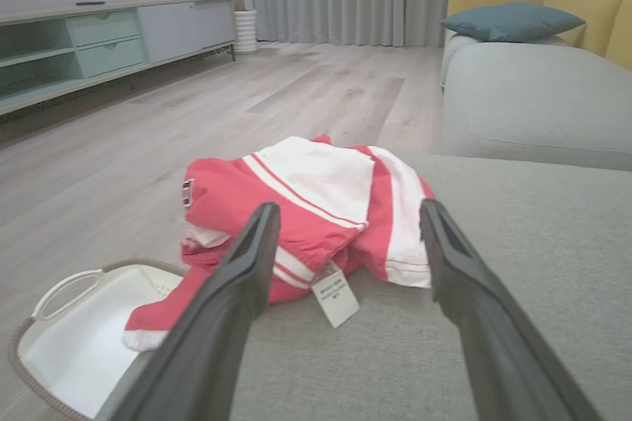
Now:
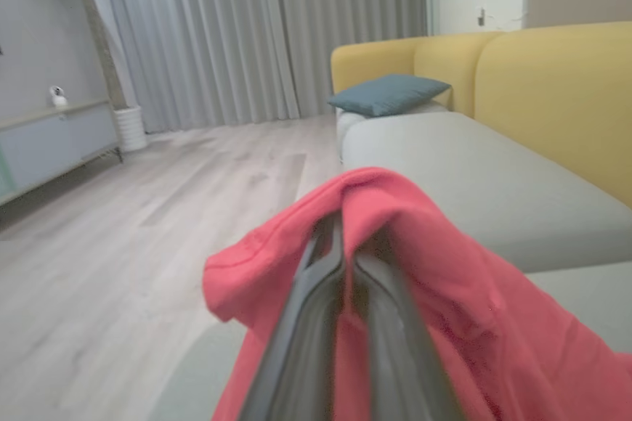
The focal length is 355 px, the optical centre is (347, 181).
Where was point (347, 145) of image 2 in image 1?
[453, 66]
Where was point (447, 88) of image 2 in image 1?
[580, 24]
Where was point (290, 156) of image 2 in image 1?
[388, 78]
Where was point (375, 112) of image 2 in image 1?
[491, 35]
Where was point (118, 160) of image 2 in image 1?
[231, 58]
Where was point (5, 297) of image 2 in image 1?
[137, 142]
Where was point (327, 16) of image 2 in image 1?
out of view
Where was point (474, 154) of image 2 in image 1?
[596, 81]
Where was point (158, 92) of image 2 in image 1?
[272, 0]
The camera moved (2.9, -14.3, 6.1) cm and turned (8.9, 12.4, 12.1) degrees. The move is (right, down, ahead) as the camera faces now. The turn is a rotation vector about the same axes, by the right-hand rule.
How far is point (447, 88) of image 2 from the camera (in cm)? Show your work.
Match in image 1: (580, 24)
Lens distortion: too large to triangulate
Estimated depth ≈ 183.3 cm
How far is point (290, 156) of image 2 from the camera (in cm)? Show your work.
Match in image 1: (388, 78)
Lens distortion: small
Without the rotation = (388, 78) rotated by (-8.9, -12.4, -12.1) degrees = (295, 137)
Parallax in y = 137 - 156 = -19 px
Pixels from centre = 137 - 181 = -44 px
Depth = (focal length * move down - pixels from centre * move ahead) / parallax = (355 * (-14.3) - (-44) * 6.1) / (-19) = (-5076.5 - (-268.4)) / (-19) = -4808.1 / (-19) = 253.1 cm
